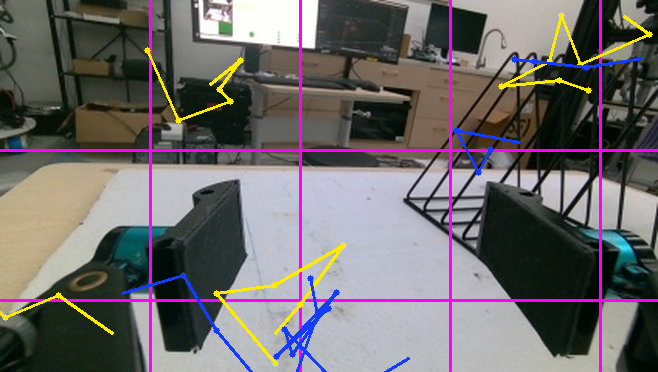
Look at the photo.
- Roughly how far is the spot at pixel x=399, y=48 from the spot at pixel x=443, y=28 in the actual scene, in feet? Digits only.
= 5.0
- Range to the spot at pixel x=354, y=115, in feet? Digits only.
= 9.4
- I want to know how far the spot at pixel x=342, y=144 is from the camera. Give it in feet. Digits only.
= 7.1
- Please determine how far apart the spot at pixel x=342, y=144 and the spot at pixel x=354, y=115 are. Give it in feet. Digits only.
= 2.6
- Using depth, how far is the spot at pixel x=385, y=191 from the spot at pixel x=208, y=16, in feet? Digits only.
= 4.8
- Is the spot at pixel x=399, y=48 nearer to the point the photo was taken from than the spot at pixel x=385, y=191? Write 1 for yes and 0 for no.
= 0
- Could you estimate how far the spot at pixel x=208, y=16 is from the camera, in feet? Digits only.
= 4.9
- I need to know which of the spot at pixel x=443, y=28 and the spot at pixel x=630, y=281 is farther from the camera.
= spot at pixel x=443, y=28
